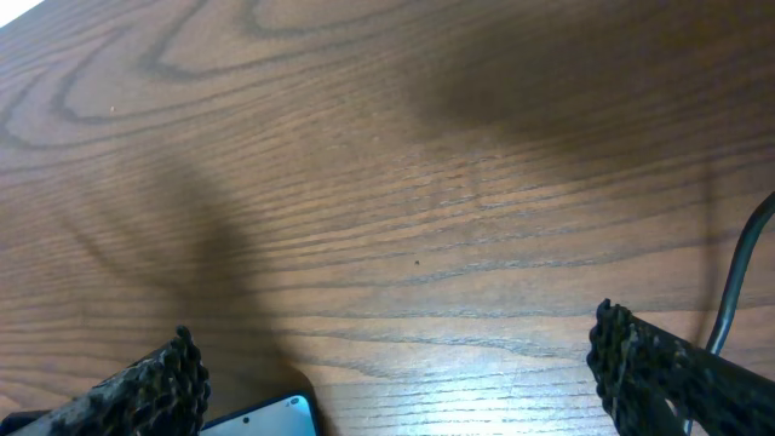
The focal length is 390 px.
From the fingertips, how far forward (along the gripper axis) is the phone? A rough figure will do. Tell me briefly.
Around 9 cm to go.
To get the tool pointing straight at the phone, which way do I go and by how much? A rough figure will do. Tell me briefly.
Adjust 6 cm to the left and 13 cm down.
